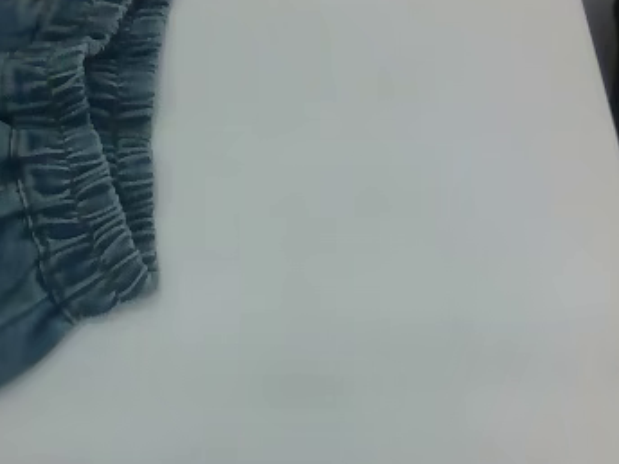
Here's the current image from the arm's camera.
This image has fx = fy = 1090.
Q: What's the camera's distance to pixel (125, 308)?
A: 50 centimeters
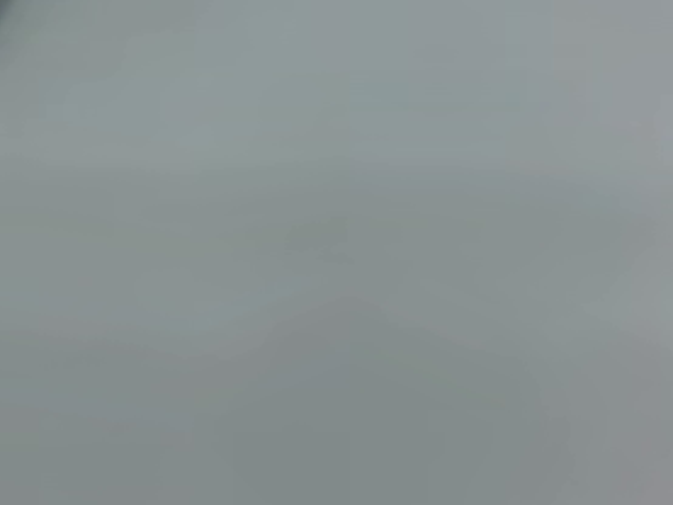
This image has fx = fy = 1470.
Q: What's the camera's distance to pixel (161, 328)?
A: 46 centimeters
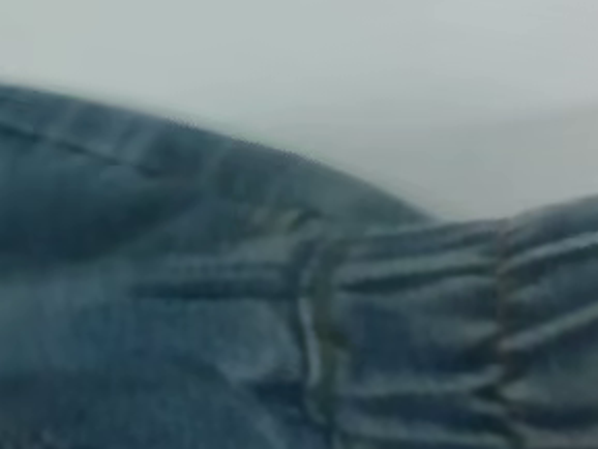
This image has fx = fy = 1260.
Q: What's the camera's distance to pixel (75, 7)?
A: 32 centimeters
